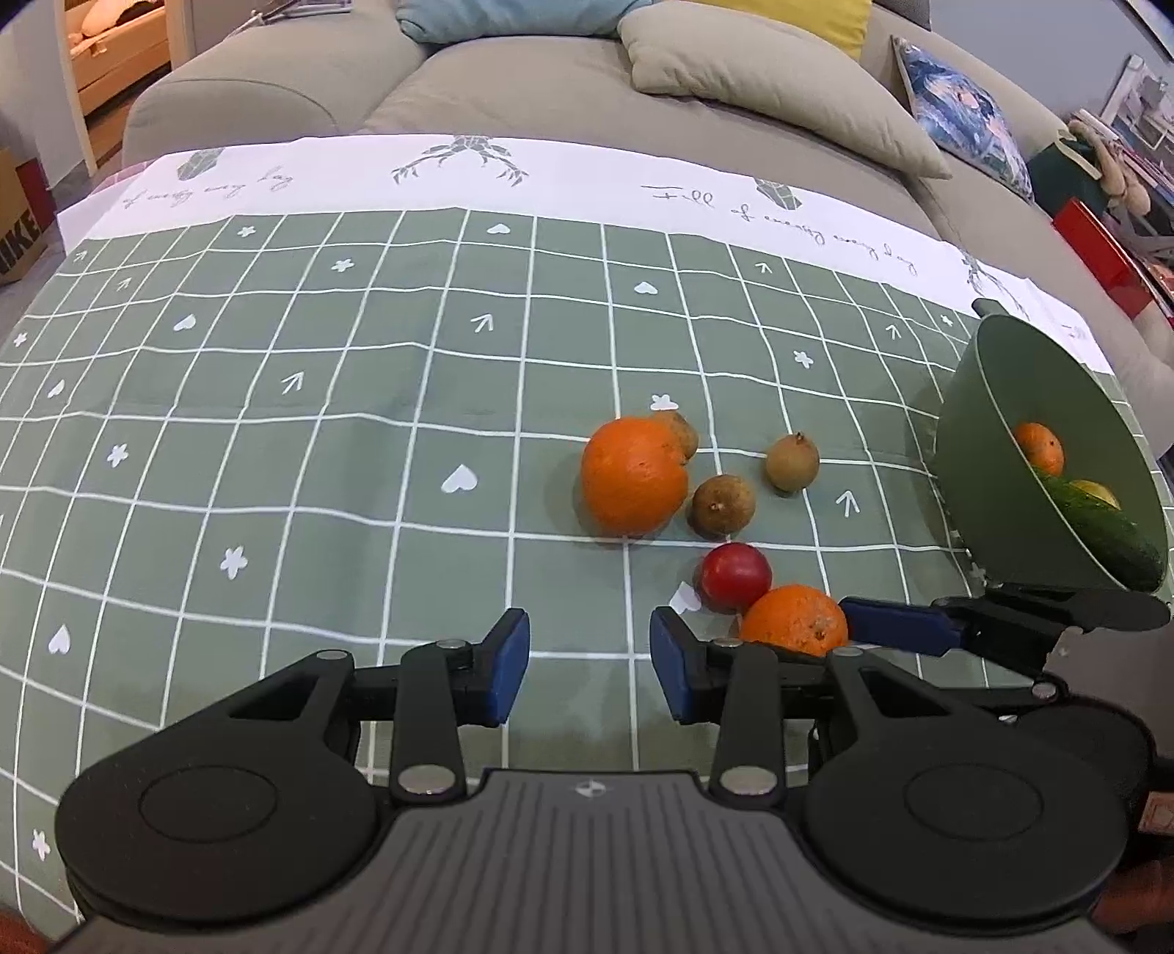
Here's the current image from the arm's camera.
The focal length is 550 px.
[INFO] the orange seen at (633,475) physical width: 4.1cm
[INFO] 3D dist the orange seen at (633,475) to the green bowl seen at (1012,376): 29.9cm
